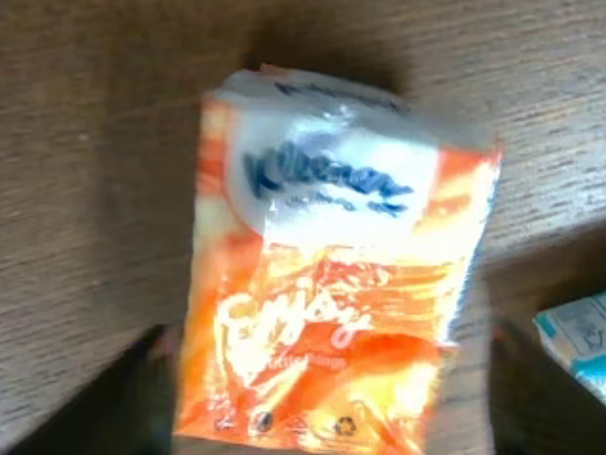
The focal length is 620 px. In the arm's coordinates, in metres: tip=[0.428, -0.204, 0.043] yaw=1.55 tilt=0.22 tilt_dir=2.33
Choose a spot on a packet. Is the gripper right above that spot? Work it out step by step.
Packet: pixel (345, 184)
Going straight down, the gripper lands at: (313, 283)
Offset right in the image ≈ 0.006 m
Offset up in the image ≈ 0.020 m
Image right, in the arm's axes = (cos(yaw), sin(yaw)) = (cos(1.55), sin(1.55)) = (0.021, 1.000)
Image up, in the arm's axes = (-sin(yaw), cos(yaw)) = (-1.000, 0.021)
Move = offset right × image right + offset up × image up = 0.006 × (0.021, 1.000) + 0.020 × (-1.000, 0.021) = (-0.020, 0.006) m
Goal = tip + move = (0.428, -0.204) + (-0.020, 0.006) = (0.408, -0.198) m
Length of the move = √((-0.020)² + 0.006²) = 0.021 m
Lined up (within 0.02 m)? 0.021 ≥ 0.02, so no
